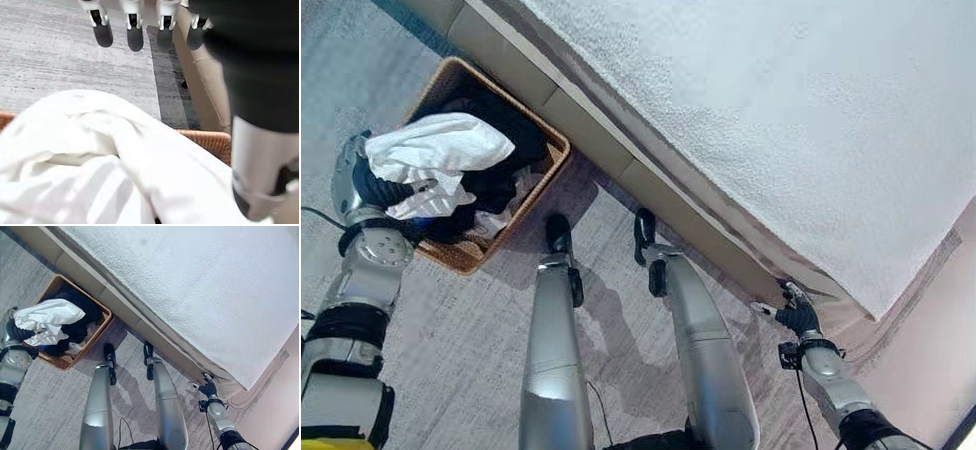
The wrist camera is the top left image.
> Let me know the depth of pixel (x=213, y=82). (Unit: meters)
Close to 0.514 m.
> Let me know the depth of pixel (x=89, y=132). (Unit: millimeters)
I'd estimate 219 mm.
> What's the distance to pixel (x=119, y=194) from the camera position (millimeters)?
166 mm.
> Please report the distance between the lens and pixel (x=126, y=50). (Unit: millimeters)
About 931 mm.
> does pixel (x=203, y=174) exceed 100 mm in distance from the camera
yes
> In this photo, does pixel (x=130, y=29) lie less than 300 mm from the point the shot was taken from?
yes
